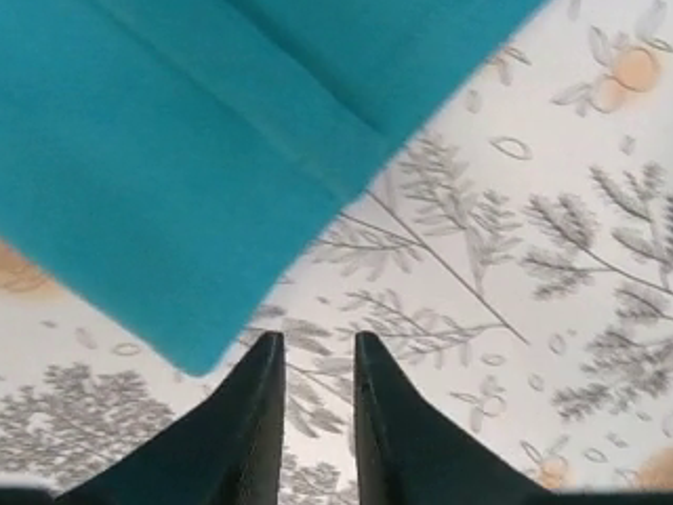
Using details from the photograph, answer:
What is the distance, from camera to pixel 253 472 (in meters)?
0.09

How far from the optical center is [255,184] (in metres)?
0.23

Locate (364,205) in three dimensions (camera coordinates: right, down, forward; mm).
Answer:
(8, -13, 232)

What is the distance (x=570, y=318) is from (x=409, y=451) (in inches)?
7.02

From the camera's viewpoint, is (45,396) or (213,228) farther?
(45,396)

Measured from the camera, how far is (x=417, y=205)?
0.23 m

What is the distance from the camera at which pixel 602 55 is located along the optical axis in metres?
0.22

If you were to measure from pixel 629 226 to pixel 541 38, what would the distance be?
0.07 m

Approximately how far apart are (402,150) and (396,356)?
67mm

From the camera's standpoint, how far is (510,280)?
24.9 cm

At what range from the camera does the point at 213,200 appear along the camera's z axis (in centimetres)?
22.5

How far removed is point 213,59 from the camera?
21.0 centimetres

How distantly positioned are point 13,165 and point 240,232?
6.3 centimetres

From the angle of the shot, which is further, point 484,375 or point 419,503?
point 484,375

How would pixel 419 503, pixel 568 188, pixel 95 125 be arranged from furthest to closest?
pixel 568 188, pixel 95 125, pixel 419 503

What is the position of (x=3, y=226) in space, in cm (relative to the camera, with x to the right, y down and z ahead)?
(-9.1, -0.7, 22.3)

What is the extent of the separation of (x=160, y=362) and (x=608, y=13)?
0.525ft

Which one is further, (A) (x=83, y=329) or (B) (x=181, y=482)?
(A) (x=83, y=329)

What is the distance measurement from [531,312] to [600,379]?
0.123 feet

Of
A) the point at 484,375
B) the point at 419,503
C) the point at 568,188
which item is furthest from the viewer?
the point at 484,375

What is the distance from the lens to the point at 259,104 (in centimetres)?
21.6

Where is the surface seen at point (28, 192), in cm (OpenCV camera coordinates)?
(-8.2, -1.6, 21.9)

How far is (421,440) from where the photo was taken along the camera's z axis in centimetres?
9.4
